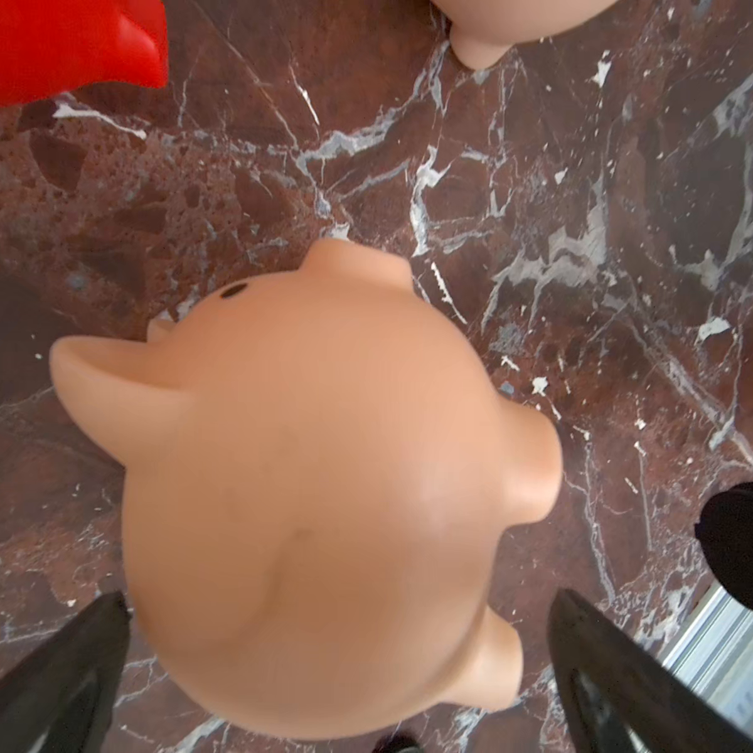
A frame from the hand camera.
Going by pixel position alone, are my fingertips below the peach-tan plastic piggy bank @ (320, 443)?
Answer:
yes
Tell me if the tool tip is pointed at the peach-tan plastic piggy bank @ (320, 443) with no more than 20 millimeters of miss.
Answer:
no
